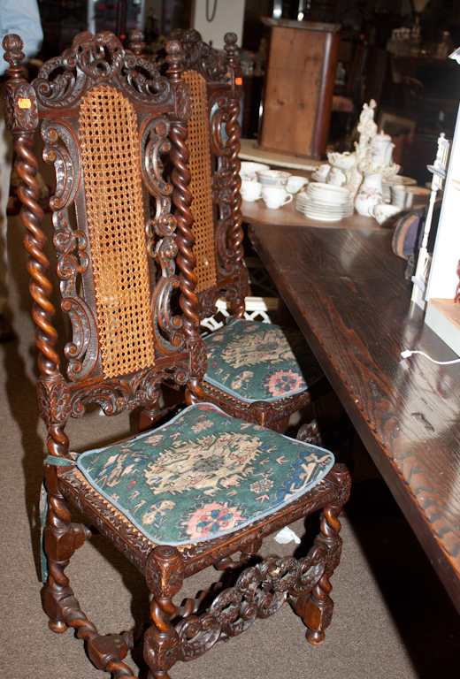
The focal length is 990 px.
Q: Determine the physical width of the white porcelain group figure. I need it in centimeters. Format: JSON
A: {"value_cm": 23}
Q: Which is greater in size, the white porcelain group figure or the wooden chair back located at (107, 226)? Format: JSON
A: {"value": "wooden chair back"}
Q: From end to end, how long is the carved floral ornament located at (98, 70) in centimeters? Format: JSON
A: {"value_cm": 26}
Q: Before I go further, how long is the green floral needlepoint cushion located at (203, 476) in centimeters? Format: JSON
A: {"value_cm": 49}
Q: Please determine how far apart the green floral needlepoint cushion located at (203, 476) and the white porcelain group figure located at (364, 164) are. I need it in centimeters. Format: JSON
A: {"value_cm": 142}
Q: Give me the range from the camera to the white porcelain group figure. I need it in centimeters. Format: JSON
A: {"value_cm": 304}
